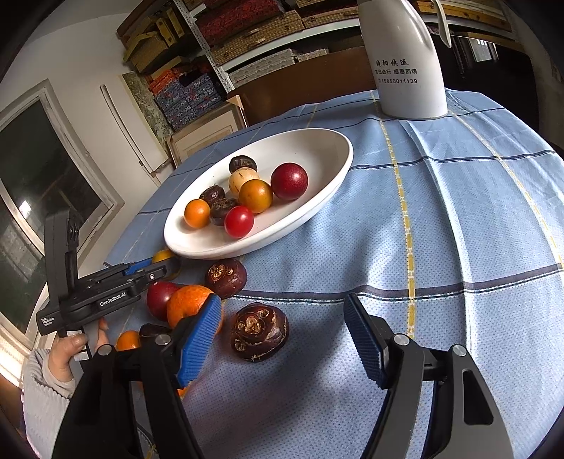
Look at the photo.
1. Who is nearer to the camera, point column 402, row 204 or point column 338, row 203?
point column 402, row 204
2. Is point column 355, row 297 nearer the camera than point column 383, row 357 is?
nope
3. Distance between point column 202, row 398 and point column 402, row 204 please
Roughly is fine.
23 centimeters
